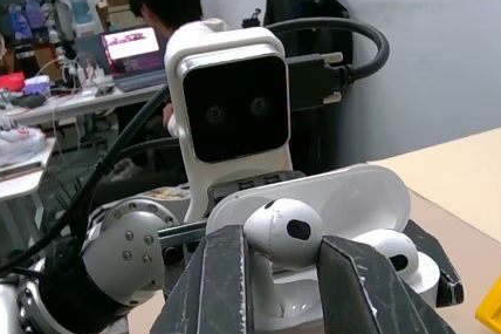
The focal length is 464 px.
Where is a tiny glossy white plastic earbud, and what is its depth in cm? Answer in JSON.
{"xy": [281, 230], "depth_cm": 9.6}
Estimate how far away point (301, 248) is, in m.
0.10
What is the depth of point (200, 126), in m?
0.18
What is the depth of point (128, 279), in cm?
26.5
